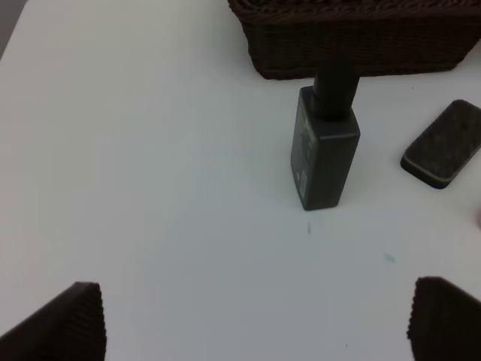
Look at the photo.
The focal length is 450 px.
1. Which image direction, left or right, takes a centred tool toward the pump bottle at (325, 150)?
right
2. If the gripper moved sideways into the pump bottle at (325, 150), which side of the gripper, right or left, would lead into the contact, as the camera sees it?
right
